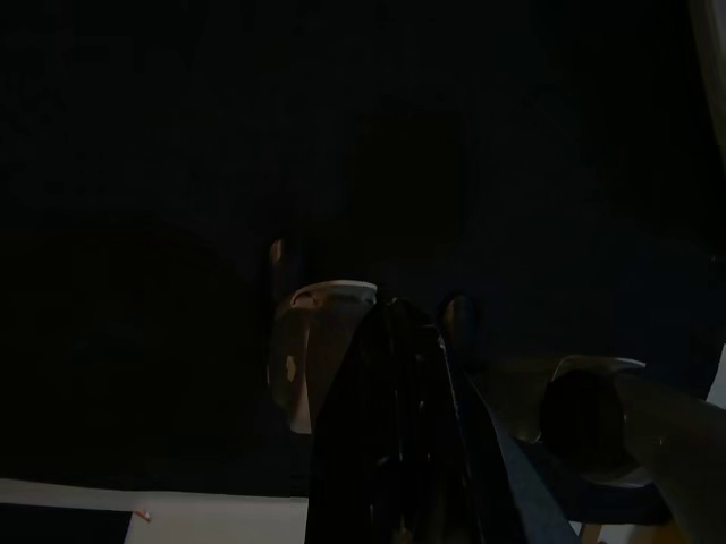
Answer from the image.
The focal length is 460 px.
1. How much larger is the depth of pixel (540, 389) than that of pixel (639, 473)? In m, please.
0.062 m.
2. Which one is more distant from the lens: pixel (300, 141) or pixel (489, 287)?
Pixel (489, 287).
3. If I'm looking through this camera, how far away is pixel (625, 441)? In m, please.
0.301 m.
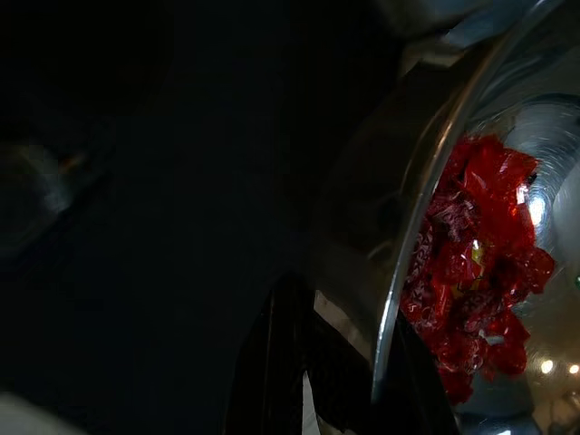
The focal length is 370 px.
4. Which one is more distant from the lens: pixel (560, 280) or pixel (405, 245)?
Pixel (560, 280).
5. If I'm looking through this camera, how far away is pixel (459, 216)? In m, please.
0.137 m.
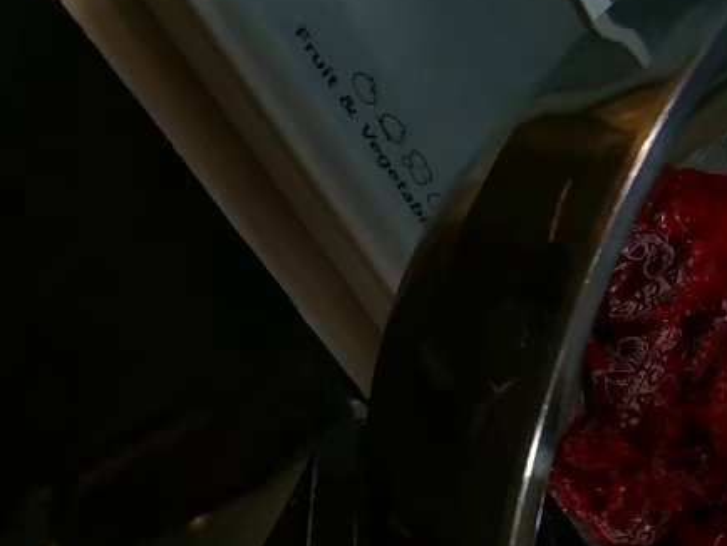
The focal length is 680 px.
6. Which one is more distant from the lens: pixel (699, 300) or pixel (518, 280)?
Pixel (699, 300).
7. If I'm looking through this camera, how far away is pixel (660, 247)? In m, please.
0.124 m.
